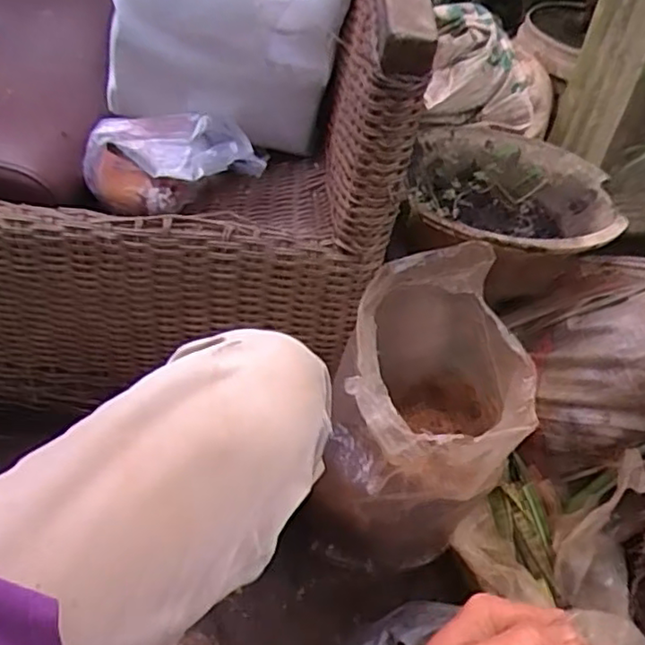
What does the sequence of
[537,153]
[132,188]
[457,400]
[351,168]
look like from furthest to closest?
[537,153]
[457,400]
[132,188]
[351,168]

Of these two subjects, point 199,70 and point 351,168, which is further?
point 199,70

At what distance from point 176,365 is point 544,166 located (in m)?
0.737

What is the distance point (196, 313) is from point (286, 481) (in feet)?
1.009

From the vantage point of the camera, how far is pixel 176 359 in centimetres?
44.8

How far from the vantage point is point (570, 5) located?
135.8cm

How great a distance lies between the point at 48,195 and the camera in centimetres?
65.7

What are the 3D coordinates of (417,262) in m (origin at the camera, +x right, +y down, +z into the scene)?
(0.100, -0.063, 0.681)

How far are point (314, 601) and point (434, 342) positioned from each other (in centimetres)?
37.8

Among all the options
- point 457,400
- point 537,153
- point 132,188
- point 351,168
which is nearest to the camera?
point 351,168

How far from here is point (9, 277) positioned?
0.657 m

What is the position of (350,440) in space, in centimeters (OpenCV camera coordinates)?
(3.2, 13.5, 73.6)

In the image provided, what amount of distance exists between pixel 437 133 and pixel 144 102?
431 millimetres

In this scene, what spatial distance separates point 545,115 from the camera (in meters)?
1.187

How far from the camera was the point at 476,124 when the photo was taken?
1005 mm

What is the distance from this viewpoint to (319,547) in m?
0.856

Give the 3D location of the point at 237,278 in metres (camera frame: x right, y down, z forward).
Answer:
(-0.088, -0.046, 0.667)

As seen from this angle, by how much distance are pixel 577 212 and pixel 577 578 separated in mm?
501

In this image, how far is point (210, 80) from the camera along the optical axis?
75.9cm

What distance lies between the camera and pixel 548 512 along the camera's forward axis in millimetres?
842

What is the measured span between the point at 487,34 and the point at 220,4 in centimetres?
45.8

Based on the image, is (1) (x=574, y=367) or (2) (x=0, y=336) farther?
(1) (x=574, y=367)

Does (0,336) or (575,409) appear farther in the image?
(575,409)
